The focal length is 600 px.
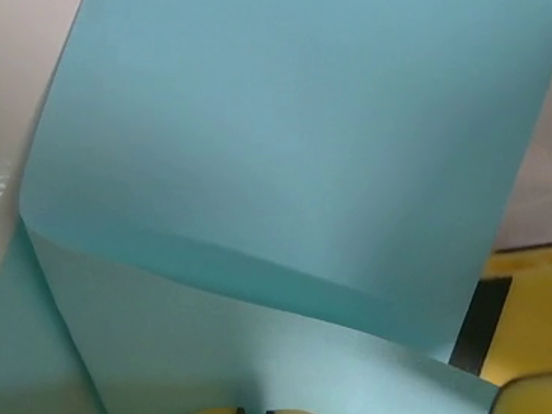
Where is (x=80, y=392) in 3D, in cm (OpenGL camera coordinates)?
(-2.7, -2.6, -8.2)

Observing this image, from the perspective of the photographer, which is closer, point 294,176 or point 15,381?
point 15,381

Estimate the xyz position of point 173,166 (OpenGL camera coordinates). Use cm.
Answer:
(-1.5, 0.6, -8.9)

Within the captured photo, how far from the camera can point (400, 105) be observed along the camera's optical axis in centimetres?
12.6

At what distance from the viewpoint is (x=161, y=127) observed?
8.7 centimetres

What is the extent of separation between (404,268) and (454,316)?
0.018 metres

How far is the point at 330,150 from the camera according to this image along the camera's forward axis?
11.2 centimetres

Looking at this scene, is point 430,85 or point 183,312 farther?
point 430,85

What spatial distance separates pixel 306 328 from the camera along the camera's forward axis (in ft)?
0.355

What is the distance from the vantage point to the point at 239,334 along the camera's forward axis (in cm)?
9.8

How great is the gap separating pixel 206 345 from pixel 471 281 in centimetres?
7.3

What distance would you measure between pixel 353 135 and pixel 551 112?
104mm

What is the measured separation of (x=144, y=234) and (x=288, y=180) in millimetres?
30

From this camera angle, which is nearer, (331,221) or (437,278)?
(331,221)

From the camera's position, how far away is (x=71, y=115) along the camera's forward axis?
0.252 ft

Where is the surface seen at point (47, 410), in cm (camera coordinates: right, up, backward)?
(-3.1, -2.7, -7.8)

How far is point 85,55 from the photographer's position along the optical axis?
0.077 metres

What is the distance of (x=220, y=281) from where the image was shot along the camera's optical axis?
97 mm

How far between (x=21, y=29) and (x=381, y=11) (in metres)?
0.073

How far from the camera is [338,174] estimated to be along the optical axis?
11.4cm

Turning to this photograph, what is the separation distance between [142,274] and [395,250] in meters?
0.061

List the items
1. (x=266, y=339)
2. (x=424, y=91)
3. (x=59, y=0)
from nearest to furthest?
(x=59, y=0) < (x=266, y=339) < (x=424, y=91)

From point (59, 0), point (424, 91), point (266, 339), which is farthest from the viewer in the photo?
point (424, 91)
